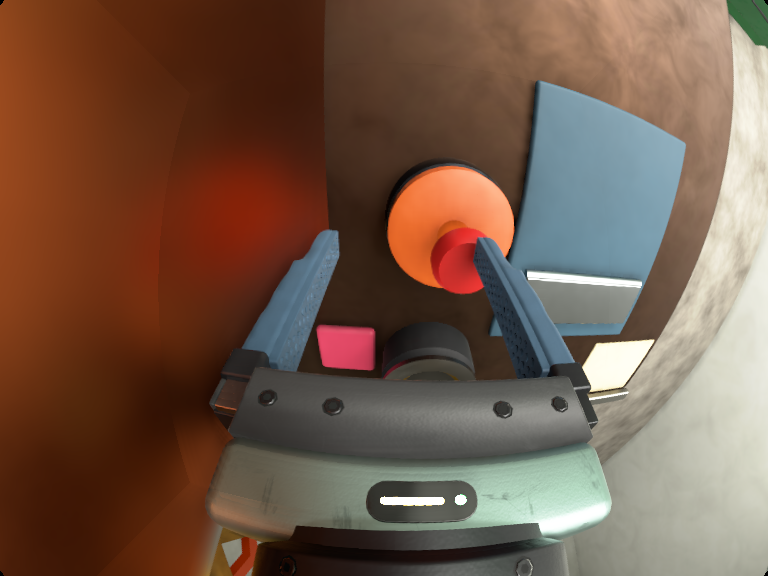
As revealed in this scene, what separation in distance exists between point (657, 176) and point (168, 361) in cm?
40.3

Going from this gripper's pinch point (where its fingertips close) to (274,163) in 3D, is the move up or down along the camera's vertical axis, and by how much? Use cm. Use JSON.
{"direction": "up", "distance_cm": 2.6}

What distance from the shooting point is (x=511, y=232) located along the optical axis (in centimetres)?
21.6

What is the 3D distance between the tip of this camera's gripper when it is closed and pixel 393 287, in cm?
13.9

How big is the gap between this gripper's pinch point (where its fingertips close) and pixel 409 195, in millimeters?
59

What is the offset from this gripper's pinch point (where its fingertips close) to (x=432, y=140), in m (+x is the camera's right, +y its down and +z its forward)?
(0.028, -0.101, 0.054)

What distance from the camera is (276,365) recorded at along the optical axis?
8.1 cm

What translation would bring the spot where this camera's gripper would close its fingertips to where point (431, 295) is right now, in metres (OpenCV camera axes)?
(0.037, 0.033, 0.140)

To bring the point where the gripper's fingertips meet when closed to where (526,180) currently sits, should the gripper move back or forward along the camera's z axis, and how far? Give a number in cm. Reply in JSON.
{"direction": "forward", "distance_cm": 5.9}

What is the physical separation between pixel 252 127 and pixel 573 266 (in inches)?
12.35

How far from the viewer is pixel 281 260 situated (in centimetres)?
12.1

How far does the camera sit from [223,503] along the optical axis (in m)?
0.035

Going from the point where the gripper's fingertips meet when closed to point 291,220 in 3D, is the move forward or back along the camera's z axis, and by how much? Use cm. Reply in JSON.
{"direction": "back", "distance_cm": 3.6}

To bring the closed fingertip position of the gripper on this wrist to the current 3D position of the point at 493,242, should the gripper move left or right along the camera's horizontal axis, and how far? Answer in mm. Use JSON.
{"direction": "right", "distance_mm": 48}

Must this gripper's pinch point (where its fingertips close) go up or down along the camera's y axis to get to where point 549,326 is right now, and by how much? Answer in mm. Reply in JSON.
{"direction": "down", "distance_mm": 39}

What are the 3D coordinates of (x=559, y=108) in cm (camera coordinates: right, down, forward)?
(15.3, -15.6, 18.3)

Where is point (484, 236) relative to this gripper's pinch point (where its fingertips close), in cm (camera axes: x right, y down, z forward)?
(4.8, -0.7, 0.2)

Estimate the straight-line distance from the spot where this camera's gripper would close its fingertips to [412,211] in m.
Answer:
0.056

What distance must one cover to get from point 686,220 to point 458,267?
36.5cm

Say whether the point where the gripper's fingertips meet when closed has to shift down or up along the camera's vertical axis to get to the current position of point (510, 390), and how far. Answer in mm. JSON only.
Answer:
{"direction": "down", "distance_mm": 49}
